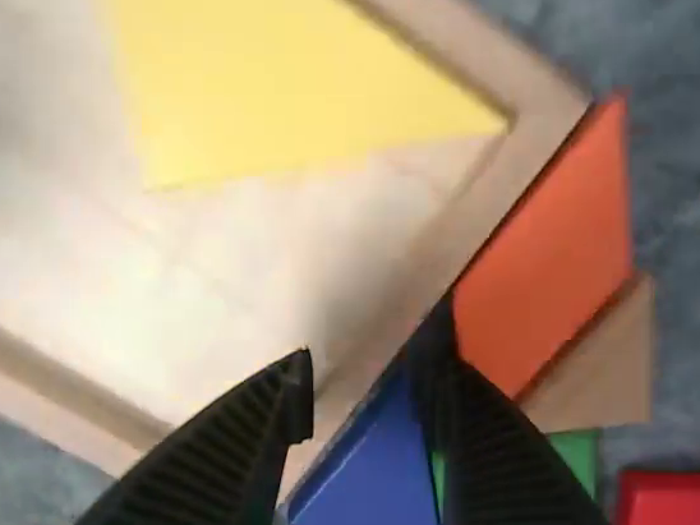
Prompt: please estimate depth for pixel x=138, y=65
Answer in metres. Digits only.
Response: 0.112

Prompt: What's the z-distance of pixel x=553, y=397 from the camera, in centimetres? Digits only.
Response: 12.4

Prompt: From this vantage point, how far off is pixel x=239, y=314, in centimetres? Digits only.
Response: 12.7

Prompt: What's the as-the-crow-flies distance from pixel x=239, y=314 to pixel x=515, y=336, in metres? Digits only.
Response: 0.060

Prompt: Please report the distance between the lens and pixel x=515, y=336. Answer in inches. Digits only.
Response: 4.8

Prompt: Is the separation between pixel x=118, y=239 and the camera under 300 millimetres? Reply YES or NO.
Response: YES.

